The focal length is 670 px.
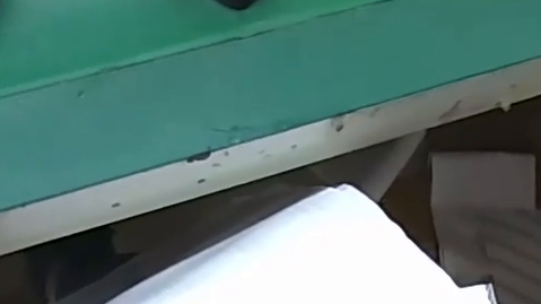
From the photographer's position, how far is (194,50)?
0.318 meters

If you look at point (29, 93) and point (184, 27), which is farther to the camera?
point (184, 27)

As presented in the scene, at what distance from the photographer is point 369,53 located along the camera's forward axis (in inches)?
12.52

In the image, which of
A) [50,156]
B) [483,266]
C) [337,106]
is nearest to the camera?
[50,156]

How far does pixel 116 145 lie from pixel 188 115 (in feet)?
0.113

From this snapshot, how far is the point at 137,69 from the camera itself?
1.009 feet

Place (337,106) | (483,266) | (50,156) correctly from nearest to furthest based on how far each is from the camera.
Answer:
(50,156), (337,106), (483,266)

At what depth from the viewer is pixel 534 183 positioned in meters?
1.090

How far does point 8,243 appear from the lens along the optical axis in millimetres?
313

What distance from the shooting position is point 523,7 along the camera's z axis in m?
0.340

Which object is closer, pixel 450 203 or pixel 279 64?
pixel 279 64

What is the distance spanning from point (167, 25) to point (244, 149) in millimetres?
74

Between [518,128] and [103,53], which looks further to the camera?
[518,128]

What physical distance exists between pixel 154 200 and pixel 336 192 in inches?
3.62

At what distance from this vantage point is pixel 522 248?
3.410ft

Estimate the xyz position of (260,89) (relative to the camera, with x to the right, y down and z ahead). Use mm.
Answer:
(-5, -29, 306)

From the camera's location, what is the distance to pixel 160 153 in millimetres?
288

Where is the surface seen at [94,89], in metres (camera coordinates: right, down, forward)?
(-0.080, -0.028, 0.296)

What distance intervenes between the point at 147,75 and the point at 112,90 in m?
0.019

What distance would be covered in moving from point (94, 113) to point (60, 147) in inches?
0.88

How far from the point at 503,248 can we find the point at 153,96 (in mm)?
860

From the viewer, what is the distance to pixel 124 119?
0.959 feet

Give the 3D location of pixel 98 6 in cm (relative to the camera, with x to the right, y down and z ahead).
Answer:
(-8.5, -7.2, 32.1)
